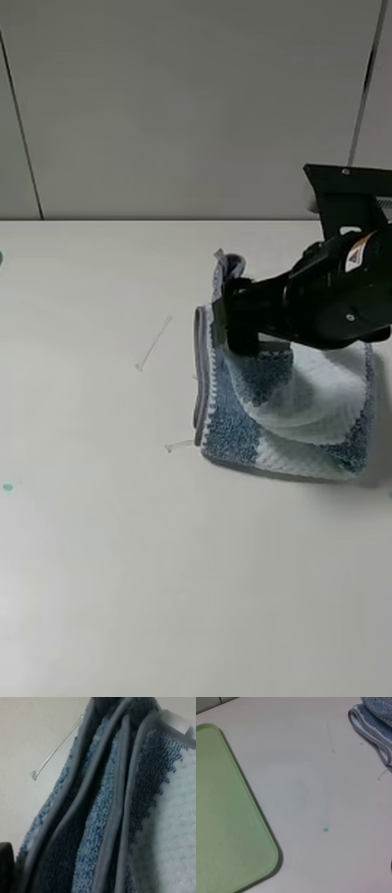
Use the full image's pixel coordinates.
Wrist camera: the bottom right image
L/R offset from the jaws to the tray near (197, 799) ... Left 16.1cm.
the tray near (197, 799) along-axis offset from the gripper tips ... 33.8cm.
